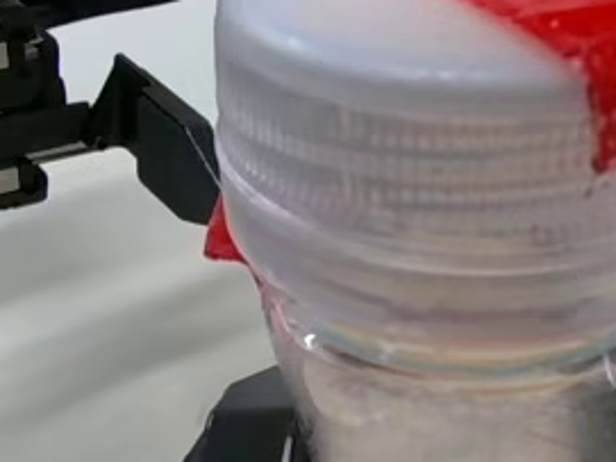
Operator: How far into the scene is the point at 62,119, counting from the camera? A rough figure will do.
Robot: Approx. 0.26 meters.
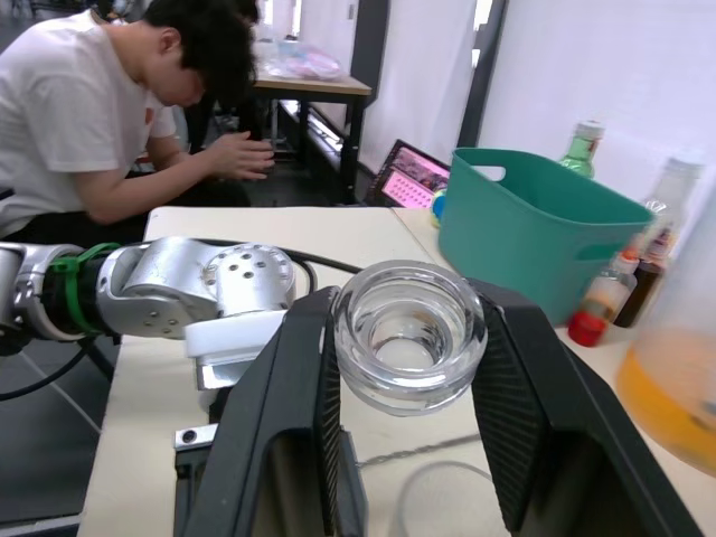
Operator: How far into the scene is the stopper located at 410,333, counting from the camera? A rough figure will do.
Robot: Approx. 0.09 meters.
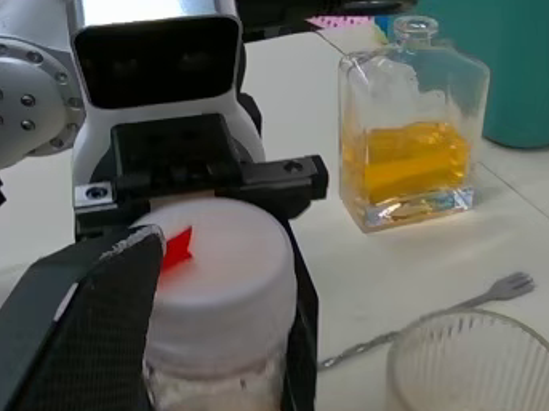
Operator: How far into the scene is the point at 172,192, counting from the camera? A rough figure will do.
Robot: Approx. 0.18 meters.
